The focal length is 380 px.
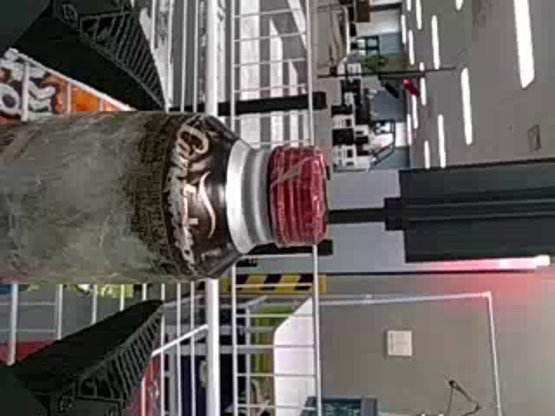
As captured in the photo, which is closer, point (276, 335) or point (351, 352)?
point (276, 335)

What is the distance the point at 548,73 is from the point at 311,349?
3381mm

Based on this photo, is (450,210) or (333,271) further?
(333,271)

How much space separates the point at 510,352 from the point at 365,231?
0.92m

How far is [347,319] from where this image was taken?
1.96 metres

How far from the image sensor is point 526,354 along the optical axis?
1.70 metres

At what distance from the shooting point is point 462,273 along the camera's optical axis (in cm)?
184.2

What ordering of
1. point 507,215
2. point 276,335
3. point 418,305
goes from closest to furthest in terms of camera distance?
point 276,335 < point 507,215 < point 418,305

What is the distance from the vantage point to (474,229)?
4.020ft

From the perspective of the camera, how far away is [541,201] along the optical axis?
115.1 centimetres

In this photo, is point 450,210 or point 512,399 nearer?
point 450,210

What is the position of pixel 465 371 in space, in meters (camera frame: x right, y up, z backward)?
(0.921, -0.804, -1.754)

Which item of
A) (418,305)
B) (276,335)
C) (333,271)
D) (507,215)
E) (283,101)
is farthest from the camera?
(333,271)

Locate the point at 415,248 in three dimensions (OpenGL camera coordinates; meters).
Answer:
(0.486, -0.143, -1.283)

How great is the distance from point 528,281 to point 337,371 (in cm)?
106.7

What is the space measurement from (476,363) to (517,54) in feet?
11.76

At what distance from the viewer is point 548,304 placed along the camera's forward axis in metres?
1.71

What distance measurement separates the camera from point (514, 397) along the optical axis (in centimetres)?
169.8

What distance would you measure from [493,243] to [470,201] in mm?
182

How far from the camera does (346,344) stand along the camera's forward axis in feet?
6.38

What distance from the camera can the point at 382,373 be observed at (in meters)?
1.87

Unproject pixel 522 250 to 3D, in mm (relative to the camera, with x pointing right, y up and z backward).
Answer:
(834, -145, -1199)

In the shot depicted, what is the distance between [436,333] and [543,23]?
3223mm
